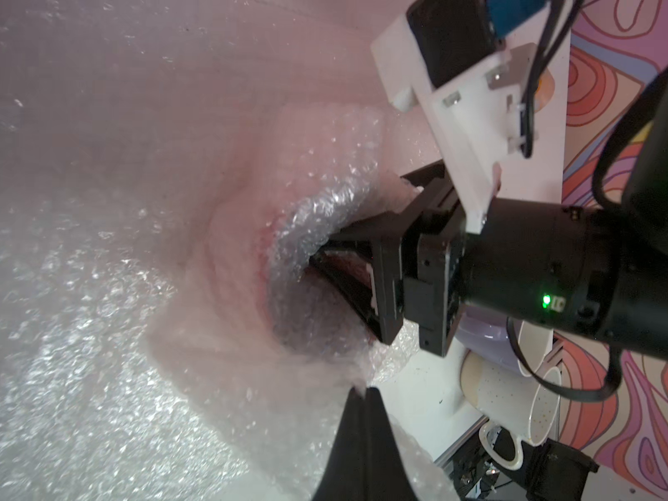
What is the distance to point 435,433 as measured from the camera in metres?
0.353

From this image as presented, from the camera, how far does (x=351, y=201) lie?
13.2 cm

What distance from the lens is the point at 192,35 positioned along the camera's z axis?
171 millimetres

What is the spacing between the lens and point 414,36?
0.354 feet

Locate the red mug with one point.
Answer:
[351, 270]

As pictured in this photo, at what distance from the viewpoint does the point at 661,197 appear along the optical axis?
0.084 metres

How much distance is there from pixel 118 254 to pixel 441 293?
0.171m

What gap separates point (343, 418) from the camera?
3.12 inches

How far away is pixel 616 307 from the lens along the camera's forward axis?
0.099 m

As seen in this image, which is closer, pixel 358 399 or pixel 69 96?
pixel 358 399

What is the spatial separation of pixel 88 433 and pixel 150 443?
0.105ft

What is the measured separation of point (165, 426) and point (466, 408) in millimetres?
372

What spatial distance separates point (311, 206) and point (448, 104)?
72 mm

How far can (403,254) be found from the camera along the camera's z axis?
11.7 centimetres

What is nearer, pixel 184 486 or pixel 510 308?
pixel 510 308

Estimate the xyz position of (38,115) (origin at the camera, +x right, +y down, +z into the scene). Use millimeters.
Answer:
(-138, -60, 144)

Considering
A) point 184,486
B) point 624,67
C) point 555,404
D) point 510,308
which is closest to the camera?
point 510,308

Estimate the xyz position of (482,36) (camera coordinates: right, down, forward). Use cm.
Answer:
(5.4, -7.3, 9.6)
